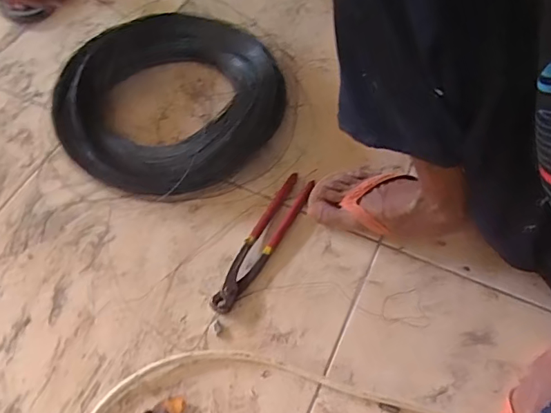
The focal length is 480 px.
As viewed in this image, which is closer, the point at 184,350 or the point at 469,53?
the point at 469,53

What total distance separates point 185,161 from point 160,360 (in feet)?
0.84

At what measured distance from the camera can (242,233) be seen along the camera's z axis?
2.129 feet

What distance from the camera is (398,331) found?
577mm

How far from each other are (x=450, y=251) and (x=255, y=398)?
1.010 feet

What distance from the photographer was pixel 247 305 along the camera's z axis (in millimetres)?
595

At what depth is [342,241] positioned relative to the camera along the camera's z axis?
0.64m

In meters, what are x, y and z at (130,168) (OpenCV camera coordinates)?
(-0.192, -0.051, 0.638)

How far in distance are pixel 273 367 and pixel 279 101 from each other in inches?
14.96

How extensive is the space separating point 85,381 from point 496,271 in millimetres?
514

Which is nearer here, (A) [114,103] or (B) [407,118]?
(B) [407,118]

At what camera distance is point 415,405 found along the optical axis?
1.734 feet

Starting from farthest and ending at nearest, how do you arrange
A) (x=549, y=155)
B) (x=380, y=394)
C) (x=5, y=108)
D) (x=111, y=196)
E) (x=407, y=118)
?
(x=5, y=108) > (x=111, y=196) > (x=380, y=394) > (x=407, y=118) > (x=549, y=155)

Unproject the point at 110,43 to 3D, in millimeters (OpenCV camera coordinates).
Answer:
(-255, -251, 739)

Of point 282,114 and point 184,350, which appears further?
point 282,114

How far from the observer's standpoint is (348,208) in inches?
24.59

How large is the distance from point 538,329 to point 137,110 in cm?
62.8

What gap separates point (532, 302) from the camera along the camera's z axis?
1.896ft

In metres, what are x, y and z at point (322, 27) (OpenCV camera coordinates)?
(0.085, -0.324, 0.869)

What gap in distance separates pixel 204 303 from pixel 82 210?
0.731 feet

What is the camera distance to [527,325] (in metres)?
0.56

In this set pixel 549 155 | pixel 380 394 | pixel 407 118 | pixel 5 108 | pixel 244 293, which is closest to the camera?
pixel 549 155

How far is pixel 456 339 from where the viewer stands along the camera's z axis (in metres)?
0.57
